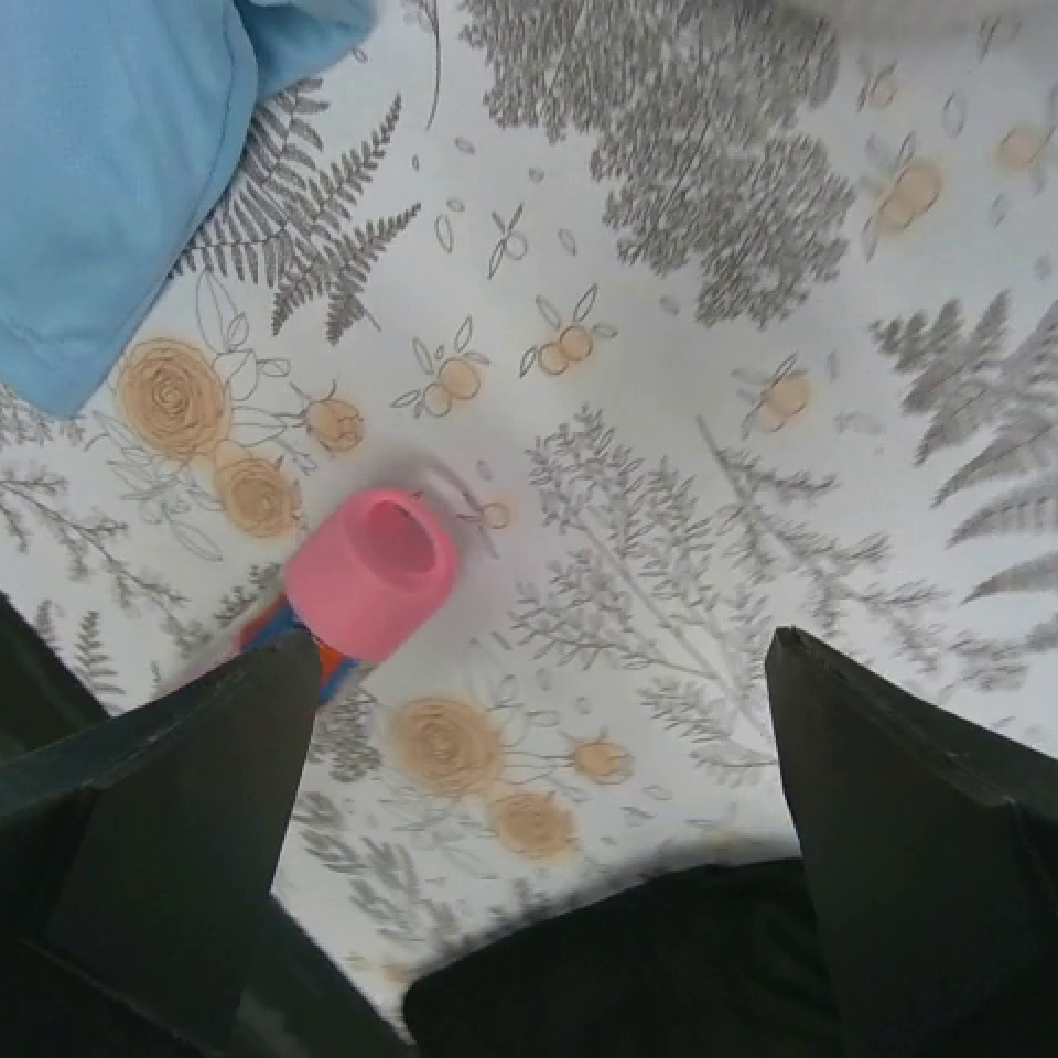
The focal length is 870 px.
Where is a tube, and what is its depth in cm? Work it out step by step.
Location: (369, 574)
Edge pixels: (301, 544), (403, 645)
Apparent span = sqrt((403 - 301)^2 + (645 - 544)^2) = 144 px
Real span: about 4.1 cm
Distance from the camera = focal length * real span / apparent span = 870 * 4.1 / 144 = 24.8 cm
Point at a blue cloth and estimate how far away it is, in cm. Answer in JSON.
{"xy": [20, 155], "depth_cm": 24.0}
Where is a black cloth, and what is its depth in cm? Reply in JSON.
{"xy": [616, 970], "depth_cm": 29.8}
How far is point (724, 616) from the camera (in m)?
0.26
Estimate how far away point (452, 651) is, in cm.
28.8
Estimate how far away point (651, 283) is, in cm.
23.7
